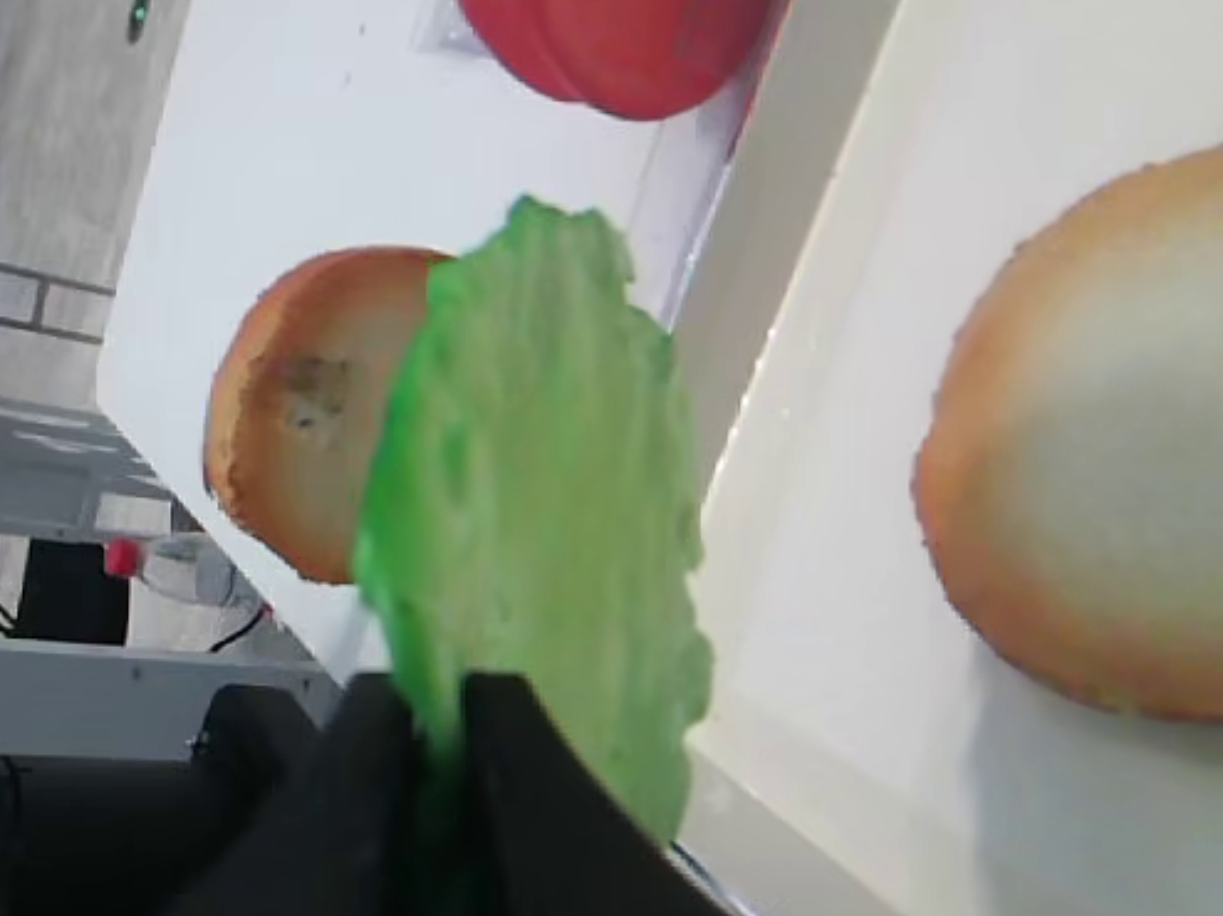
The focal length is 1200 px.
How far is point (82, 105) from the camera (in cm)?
394.2
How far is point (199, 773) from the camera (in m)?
0.457
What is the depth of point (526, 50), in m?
0.275
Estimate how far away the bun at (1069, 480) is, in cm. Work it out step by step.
Actual size ≈ 8.3 cm
Opposite edges: (1069, 211), (1069, 694)
Size in pixels = 694 − 211 = 483 px
Distance = focal length × actual size ÷ size in pixels = 1200 × 8.3 ÷ 483 = 20.6 cm
